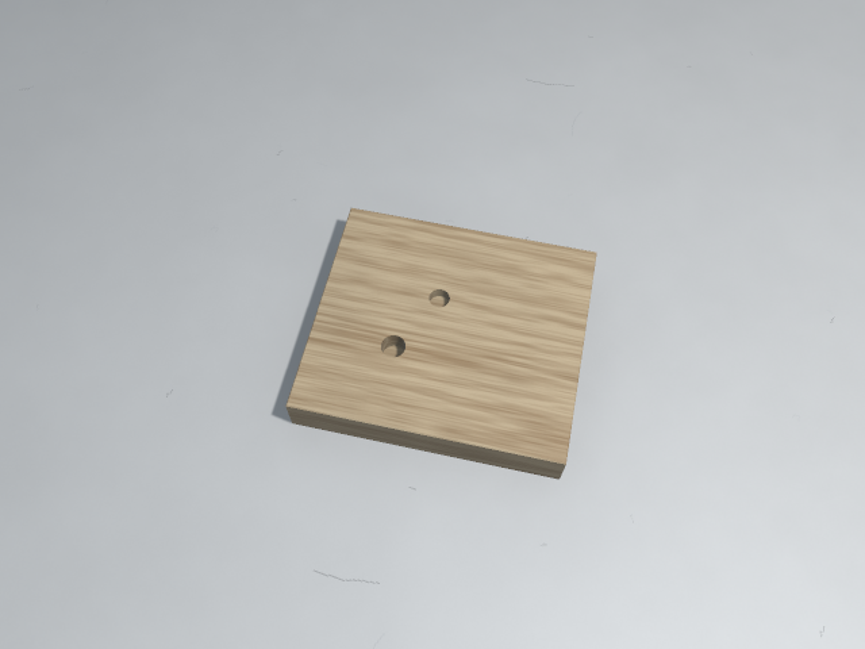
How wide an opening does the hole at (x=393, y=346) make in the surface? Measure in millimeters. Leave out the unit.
10
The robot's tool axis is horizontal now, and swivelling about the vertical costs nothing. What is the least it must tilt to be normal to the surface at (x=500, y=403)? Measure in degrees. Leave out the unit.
90
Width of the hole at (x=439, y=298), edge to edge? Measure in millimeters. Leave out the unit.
9
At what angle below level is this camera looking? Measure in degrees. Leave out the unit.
61
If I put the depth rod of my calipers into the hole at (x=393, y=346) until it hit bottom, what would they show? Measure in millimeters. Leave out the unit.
9
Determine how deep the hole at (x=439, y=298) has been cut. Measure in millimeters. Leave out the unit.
6
